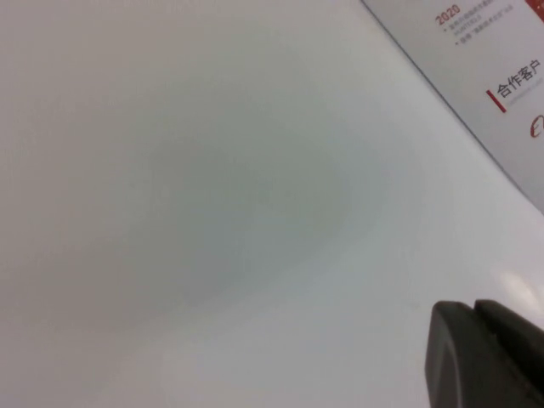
Tell me which of the spot at (291, 71) and the spot at (96, 383) is more distant from the lens.
A: the spot at (96, 383) B: the spot at (291, 71)
B
Checking: how far is the spot at (195, 349) from my camera right now?
A: 12.6 inches B: 6.6 inches
B
What depth would a depth sensor at the camera report for the spot at (187, 257)?
A: 12.7 inches B: 7.0 inches C: 3.8 inches
B
Depth estimate for the spot at (98, 103), please.
A: 10.9 inches B: 7.6 inches C: 5.3 inches
B
the depth at the spot at (3, 53)?
A: 11.4 inches B: 7.6 inches
B
Tell me if the spot at (18, 180) is beyond 5 inches from the camera.
A: Yes B: No
A
